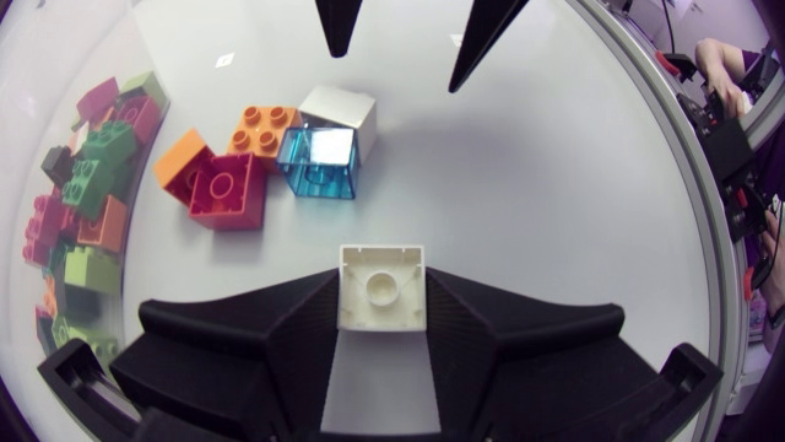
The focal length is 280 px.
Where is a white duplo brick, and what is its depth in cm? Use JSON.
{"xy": [382, 285], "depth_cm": 10.1}
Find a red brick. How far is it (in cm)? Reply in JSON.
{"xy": [226, 192], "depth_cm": 12.2}
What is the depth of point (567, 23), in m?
0.230
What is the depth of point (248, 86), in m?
0.169
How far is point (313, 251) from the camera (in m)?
0.125
